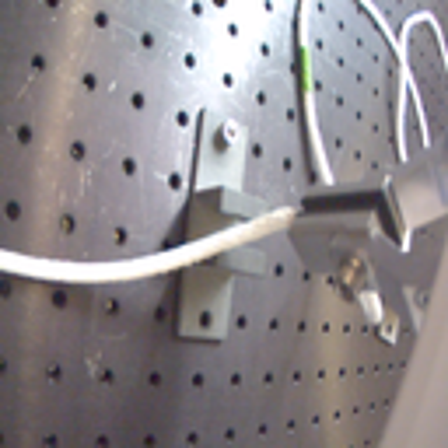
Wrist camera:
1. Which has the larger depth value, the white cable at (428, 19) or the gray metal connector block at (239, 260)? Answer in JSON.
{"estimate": "white cable"}
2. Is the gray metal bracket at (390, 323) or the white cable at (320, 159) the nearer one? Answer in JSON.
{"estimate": "white cable"}
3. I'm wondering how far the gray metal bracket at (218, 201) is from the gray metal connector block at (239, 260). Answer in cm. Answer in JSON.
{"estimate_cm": 2.2}
